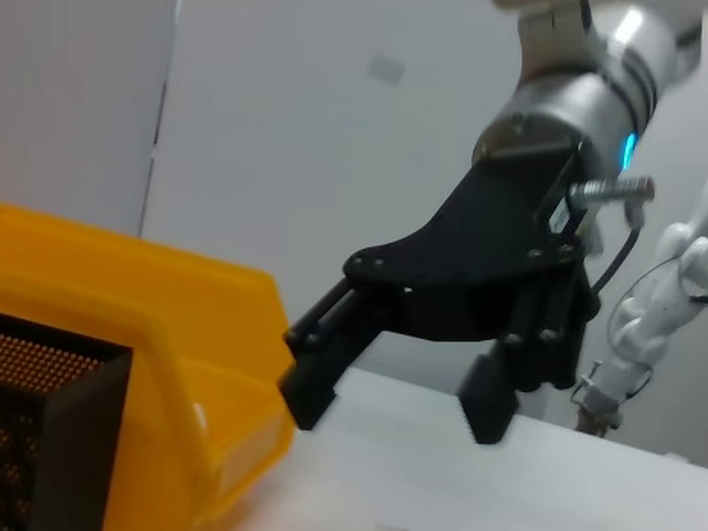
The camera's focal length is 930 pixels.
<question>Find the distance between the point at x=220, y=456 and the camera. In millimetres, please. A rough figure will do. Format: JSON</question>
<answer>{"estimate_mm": 413}</answer>
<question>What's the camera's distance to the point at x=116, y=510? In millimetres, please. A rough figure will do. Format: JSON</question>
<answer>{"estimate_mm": 422}</answer>
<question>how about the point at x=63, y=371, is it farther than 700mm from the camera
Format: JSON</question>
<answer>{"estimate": false}</answer>
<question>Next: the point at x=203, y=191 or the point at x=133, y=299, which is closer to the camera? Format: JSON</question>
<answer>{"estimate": "point at x=133, y=299"}</answer>
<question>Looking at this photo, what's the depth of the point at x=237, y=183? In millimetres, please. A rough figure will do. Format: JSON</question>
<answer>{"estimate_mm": 851}</answer>
